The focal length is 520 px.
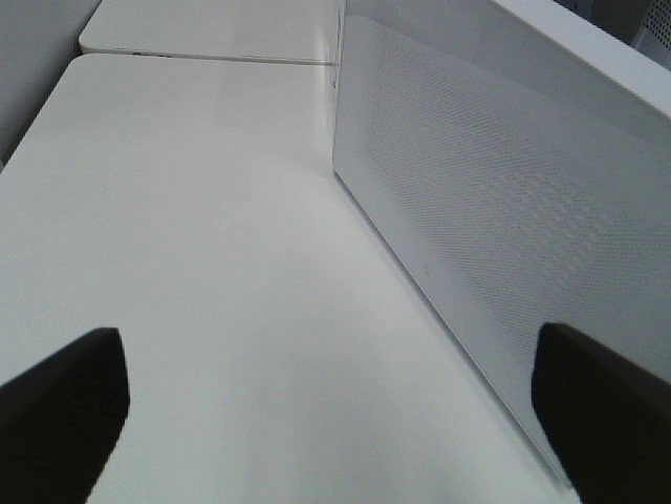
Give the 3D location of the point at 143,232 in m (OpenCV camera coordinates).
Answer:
(-0.180, 0.003, 0.491)

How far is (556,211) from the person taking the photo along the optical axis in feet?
0.921

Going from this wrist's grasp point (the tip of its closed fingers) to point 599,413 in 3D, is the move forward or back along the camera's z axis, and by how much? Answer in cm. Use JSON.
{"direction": "back", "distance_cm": 2.4}

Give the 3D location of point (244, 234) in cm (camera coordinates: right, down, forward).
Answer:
(-8.5, 0.5, 49.4)

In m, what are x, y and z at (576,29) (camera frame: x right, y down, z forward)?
(0.119, -0.098, 0.257)

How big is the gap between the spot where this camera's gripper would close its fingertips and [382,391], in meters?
0.289

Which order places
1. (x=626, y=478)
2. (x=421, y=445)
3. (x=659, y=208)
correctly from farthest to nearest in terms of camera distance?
(x=421, y=445) > (x=659, y=208) > (x=626, y=478)

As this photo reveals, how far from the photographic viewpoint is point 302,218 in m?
0.510

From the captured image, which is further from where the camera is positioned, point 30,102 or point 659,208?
point 30,102

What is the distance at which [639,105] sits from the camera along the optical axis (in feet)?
0.722

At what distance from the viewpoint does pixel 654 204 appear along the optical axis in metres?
0.227

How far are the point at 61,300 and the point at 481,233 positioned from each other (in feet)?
1.125

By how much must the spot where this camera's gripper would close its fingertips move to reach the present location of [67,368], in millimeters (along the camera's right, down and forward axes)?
(-49, -6, -25)

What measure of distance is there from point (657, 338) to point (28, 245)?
48.8 cm

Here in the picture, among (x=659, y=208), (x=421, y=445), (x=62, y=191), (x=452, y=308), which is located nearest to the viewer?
(x=659, y=208)

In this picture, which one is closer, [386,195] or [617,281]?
[617,281]

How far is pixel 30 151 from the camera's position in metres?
0.562

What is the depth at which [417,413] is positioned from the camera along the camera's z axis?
382 millimetres

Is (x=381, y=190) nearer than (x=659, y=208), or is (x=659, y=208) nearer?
(x=659, y=208)

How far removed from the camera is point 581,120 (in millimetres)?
249

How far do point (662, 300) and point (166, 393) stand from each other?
32.3 centimetres

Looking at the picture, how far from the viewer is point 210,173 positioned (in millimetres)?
550

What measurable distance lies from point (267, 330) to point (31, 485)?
34.3 centimetres

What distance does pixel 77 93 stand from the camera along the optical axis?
637 mm

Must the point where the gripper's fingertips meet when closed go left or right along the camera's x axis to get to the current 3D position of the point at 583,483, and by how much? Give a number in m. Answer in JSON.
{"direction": "right", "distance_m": 0.049}

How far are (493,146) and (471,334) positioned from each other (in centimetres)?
15.7

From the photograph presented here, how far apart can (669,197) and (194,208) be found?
40.6 cm
